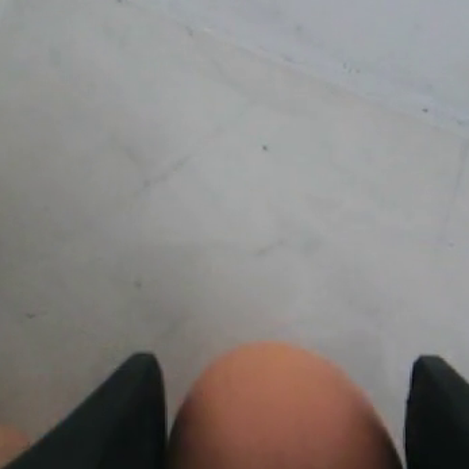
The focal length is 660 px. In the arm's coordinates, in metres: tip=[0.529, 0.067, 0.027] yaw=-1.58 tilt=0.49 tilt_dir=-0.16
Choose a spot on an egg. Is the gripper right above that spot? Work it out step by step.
Egg: pixel (285, 464)
Going straight down, the gripper lands at: (284, 403)
Gap right in the image ≈ -0.001 m
Gap up in the image ≈ -0.006 m
Image right, in the arm's axes = (cos(yaw), sin(yaw)) = (cos(-1.58), sin(-1.58)) = (-0.009, -1.000)
Image up, in the arm's axes = (-sin(yaw), cos(yaw)) = (1.000, -0.009)
Move = gap right · image right + gap up · image up = -0.001 · (-0.009, -1.000) + (-0.006) · (1.000, -0.009) = (-0.006, 0.001) m
New position = tip + move = (0.529, 0.067) + (-0.006, 0.001) = (0.523, 0.068) m
Length of the move = √((-0.006)² + 0.001²) = 0.006 m
Lined up (within 0.02 m)? 0.006 < 0.02, so yes
